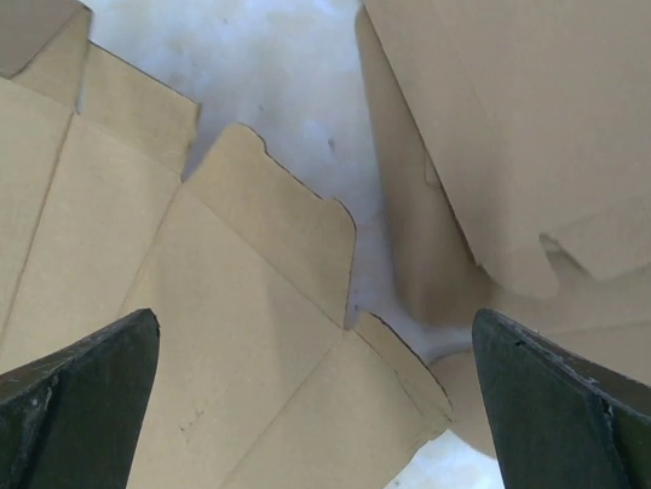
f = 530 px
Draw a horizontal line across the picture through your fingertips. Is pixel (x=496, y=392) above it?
No
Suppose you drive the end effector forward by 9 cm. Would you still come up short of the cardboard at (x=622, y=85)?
Yes
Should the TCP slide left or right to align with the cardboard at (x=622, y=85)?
Right
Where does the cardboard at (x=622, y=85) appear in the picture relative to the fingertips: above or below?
Above
